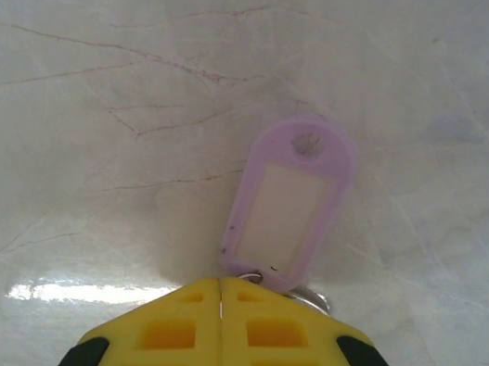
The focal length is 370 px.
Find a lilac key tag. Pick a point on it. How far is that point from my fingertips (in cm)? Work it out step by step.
Where the fingertips would meet: at (220, 297), depth ~ 9.3 cm
Lilac key tag: at (298, 175), depth ~ 8.6 cm
Forward = object depth - fingertip depth = 8.6 - 9.3 = -0.7 cm
Right of the fingertips ~ 1.8 cm
Down from the fingertips ~ -3.2 cm
Straight-line distance = sqrt(forward**2 + right**2 + down**2) = sqrt((-0.7)**2 + 1.8**2 + (-3.2)**2) = 3.7 cm
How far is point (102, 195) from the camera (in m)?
0.090
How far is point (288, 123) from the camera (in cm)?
8.2
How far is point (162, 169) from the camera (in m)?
0.087
